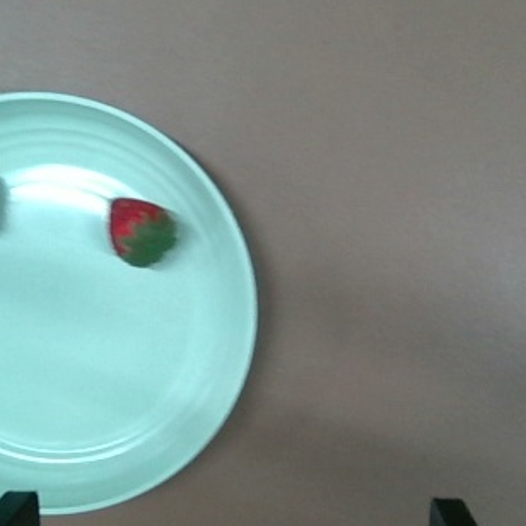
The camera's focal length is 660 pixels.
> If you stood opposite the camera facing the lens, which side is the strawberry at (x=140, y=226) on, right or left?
right
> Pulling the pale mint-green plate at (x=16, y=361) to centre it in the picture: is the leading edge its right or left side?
right
